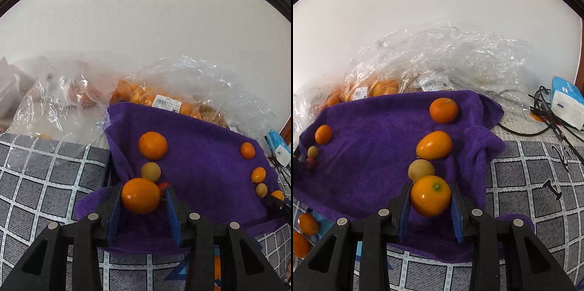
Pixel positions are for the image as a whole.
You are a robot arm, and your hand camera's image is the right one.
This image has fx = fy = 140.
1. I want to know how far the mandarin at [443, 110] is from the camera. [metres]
It's roughly 0.186 m from the lens.
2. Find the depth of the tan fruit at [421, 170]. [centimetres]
13.4 cm, roughly.
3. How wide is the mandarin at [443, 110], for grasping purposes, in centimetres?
About 4.2 cm, judging by the image.
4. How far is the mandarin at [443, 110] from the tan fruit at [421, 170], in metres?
I get 0.095 m.
